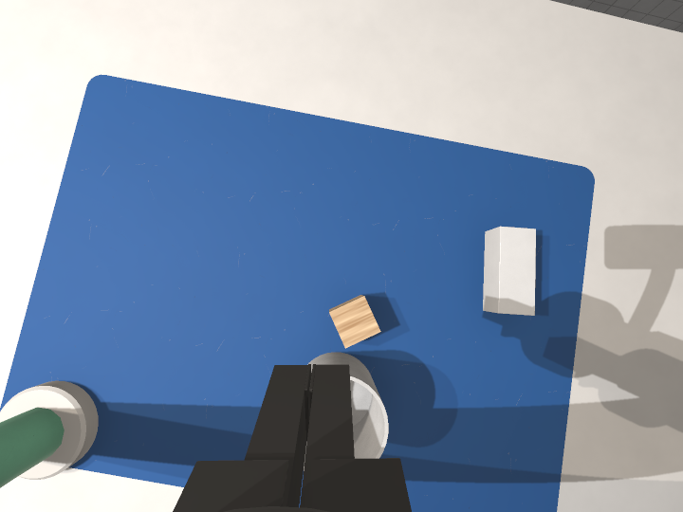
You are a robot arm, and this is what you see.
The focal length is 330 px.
Query: what is distance of the cube seen at (354, 320) to the camera
Options: 5.9 inches | 27.9 inches | 12.8 inches
Result: 12.8 inches
Query: Please give distance of the block seen at (509, 270) from point (326, 21).
Options: 20.5 inches | 29.9 inches | 14.0 inches
Result: 14.0 inches
Query: How far off is the block seen at (509, 270) from whoever took this picture?
Options: 13.3 inches | 26.4 inches
Result: 13.3 inches
Query: Depth-wise, point (347, 331) or point (417, 216): which comes first?
Options: point (347, 331) | point (417, 216)
Result: point (347, 331)
Query: I'd like to know the distance between point (163, 246) and point (172, 205).
Options: 1.8 inches | 3.5 inches
Result: 1.8 inches
Query: i need the depth for point (642, 126)
Options: 56.5 inches | 23.9 inches | 15.5 inches | 36.7 inches
Result: 15.5 inches
Query: So is point (326, 21) further from the camera than 40 inches, would you say?
Options: No | Yes
Result: No
Query: depth of point (163, 246)
Options: 14.3 inches | 8.1 inches | 4.6 inches
Result: 14.3 inches
